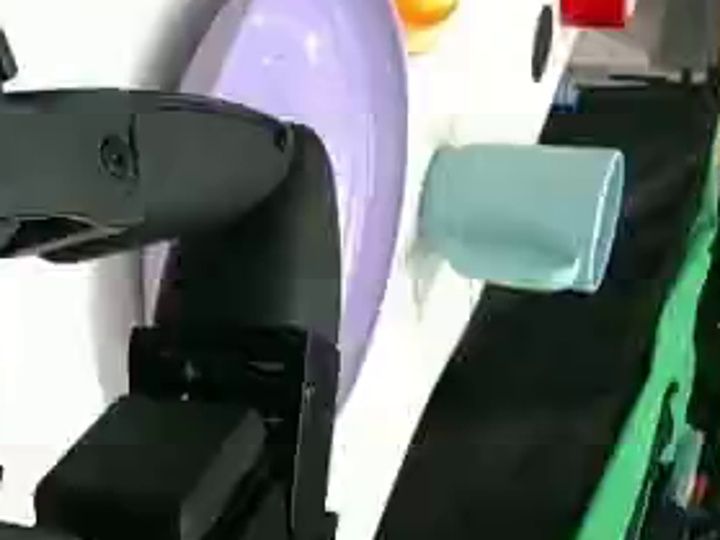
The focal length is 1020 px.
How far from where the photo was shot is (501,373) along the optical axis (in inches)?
40.94

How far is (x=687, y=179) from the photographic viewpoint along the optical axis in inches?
45.31

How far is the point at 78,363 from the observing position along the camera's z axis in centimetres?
28.6

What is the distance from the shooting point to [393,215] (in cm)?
45.8

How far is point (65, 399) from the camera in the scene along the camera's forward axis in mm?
283

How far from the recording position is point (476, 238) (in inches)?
22.43

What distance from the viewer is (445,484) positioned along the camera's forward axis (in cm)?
97.4

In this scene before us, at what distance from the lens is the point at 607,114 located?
119.8 centimetres

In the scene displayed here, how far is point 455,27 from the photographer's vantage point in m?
0.590

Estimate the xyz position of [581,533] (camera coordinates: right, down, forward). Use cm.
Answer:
(19.6, 23.8, 93.6)

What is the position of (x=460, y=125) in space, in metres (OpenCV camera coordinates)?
(0.056, -0.084, 0.630)

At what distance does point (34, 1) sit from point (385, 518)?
782 millimetres

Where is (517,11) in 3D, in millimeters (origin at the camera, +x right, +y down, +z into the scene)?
(100, -169, 715)

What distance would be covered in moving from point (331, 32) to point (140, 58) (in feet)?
0.394
